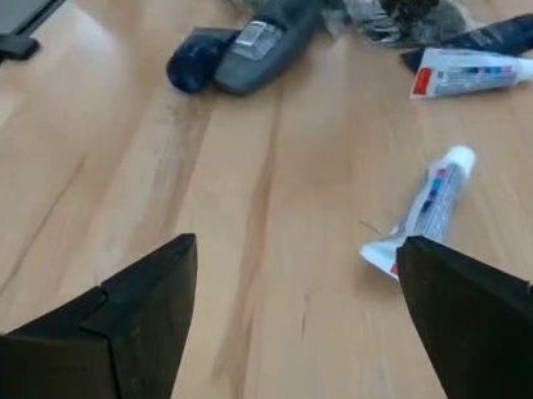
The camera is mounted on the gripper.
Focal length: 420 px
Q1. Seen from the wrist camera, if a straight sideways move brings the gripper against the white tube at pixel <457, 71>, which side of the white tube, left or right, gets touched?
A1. left

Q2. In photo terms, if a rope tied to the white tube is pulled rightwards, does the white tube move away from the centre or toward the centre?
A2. away from the centre

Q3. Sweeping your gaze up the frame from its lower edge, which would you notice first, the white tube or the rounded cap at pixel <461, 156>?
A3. the rounded cap

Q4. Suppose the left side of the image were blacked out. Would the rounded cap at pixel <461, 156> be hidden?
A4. no

